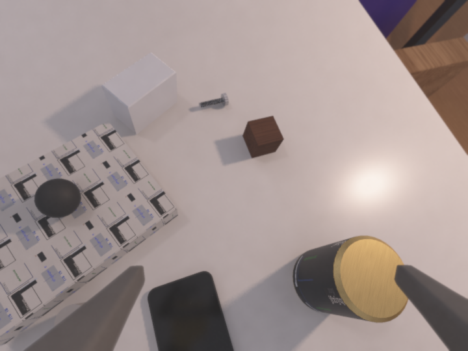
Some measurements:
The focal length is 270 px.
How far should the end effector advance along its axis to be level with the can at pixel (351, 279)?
12.8 centimetres

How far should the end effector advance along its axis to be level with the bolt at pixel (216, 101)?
34.5 centimetres

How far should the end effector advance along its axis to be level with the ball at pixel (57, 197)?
16.6 centimetres

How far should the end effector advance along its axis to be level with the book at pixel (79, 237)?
17.7 centimetres

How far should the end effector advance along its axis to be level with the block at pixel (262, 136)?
28.9 centimetres

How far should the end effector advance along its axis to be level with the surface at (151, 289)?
18.3 centimetres

